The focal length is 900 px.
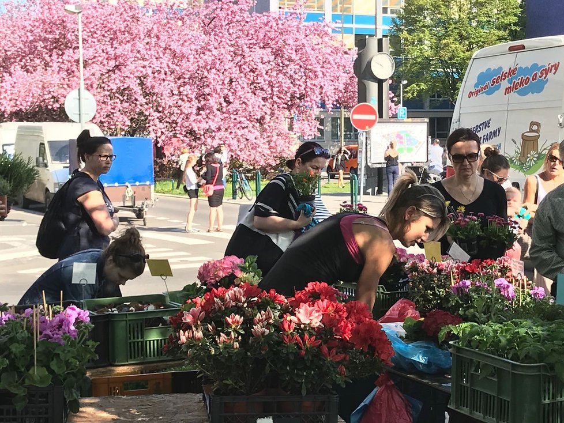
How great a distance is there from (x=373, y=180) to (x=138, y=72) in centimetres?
1145

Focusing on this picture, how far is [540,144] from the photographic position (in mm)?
11516

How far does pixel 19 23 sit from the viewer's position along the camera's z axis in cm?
3625

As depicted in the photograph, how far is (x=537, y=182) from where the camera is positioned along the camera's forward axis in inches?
325

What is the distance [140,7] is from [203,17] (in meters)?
2.66

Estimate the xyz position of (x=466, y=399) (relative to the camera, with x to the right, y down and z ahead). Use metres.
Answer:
(0.65, 0.66, 3.17)

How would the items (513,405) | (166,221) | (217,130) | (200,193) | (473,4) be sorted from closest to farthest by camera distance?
(513,405) → (166,221) → (200,193) → (217,130) → (473,4)

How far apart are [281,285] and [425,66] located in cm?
5408

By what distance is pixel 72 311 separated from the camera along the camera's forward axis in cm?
329

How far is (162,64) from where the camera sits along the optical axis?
34406 mm

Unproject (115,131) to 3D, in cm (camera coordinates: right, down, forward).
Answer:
(-649, -313, 3506)

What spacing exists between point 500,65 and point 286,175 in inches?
284

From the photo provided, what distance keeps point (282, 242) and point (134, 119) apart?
30847 millimetres

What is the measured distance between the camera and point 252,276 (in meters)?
4.65

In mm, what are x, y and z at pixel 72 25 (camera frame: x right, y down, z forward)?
(-8214, -7310, 35344)

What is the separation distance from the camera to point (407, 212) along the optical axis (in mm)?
3959

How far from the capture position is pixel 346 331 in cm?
297

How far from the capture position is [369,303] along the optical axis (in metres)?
3.81

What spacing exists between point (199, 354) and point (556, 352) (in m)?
1.17

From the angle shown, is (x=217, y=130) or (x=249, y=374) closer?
(x=249, y=374)

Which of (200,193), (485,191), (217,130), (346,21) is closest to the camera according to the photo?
(485,191)

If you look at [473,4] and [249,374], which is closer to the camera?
[249,374]
